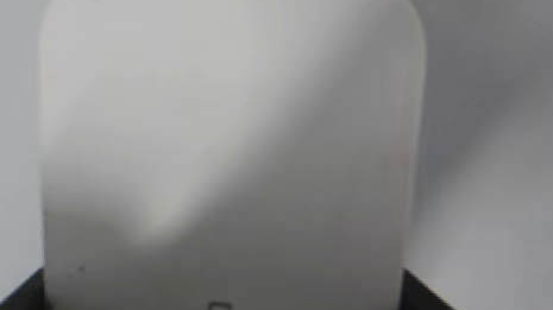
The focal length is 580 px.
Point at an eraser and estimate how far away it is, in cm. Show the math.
Pixel: (231, 214)
Opposite edges: (44, 220), (407, 220)
Apparent size = 407 - 44 = 363 px
Actual size ~ 5.9 cm
Distance from the camera = focal length * actual size / apparent size = 580 * 5.9 / 363 = 9.4 cm
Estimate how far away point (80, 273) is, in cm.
9.7
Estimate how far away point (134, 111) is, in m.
0.091
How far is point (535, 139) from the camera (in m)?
0.179
